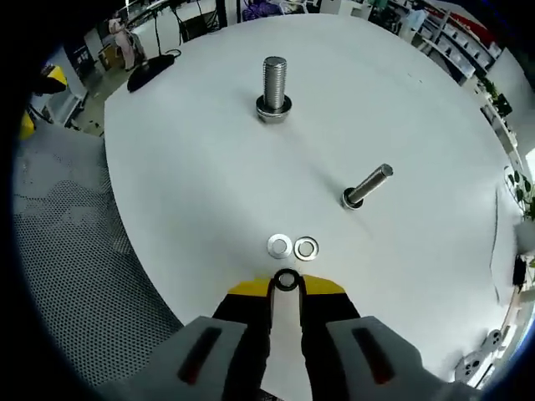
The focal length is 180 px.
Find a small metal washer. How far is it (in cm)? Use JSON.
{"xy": [305, 240], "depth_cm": 13.2}
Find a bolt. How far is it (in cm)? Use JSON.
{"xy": [273, 104], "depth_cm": 14.7}
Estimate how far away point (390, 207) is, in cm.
14.3
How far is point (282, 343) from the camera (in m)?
0.105
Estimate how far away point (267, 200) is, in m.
0.141
